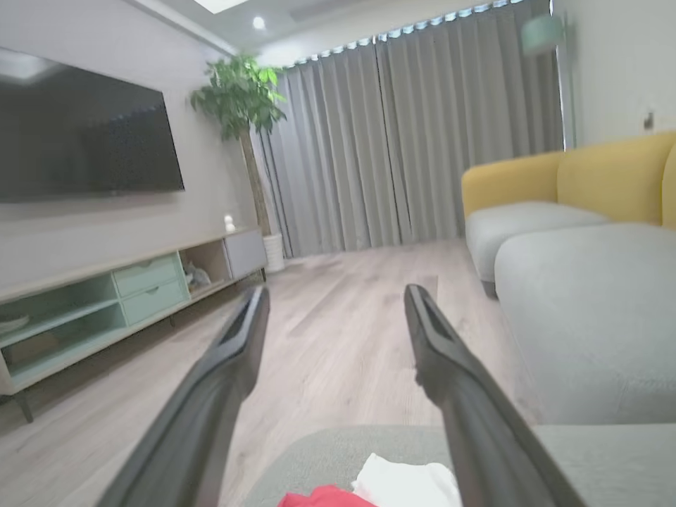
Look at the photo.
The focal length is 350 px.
What is the distance between the camera and point (325, 316) in m? Answer in JSON.
=> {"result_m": 1.88}
i need the depth for point (497, 246)
Give it in m. Answer in JSON.
=> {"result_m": 1.63}
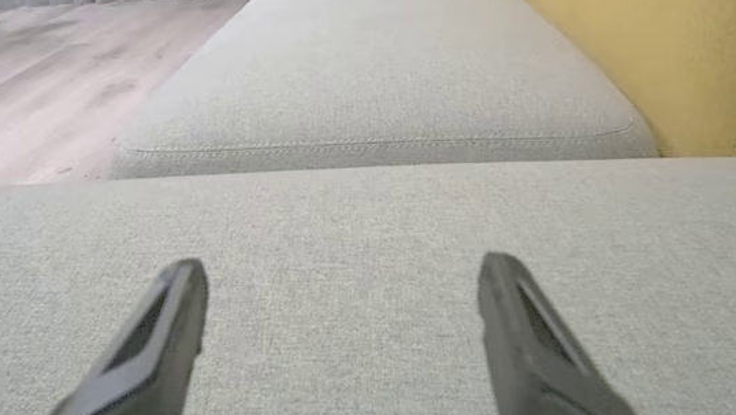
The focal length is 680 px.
What is the distance between the camera and point (735, 78) in m? Answer in JSON.
=> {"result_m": 0.60}
i need the depth for point (591, 130)
Give it in m. Answer in JSON.
=> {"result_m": 0.65}
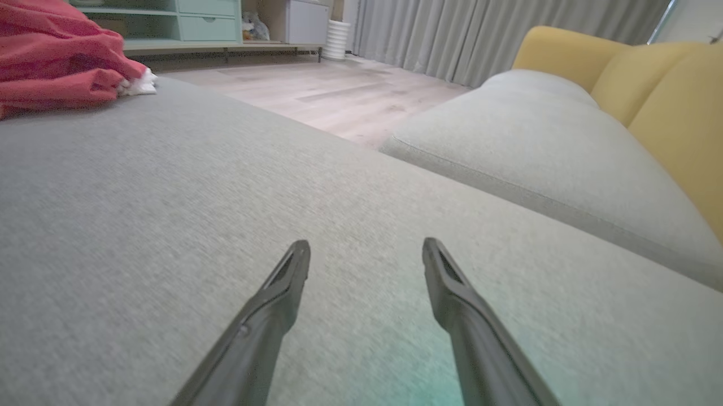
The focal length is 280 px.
What is the distance between the camera and point (658, 322) in m? Answer in JSON.
=> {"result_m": 0.16}
i need the depth for point (637, 89)
Give it in m. Answer in JSON.
=> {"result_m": 1.09}
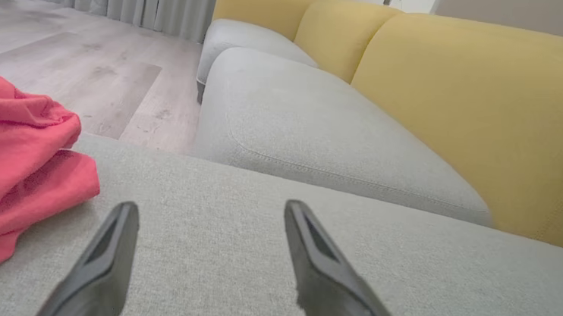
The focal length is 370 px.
What is the distance between the camera and point (348, 161) in m? Answer in JSON.
=> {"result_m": 0.71}
i need the depth for point (155, 279)
Give it in m. Answer in JSON.
=> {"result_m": 0.23}
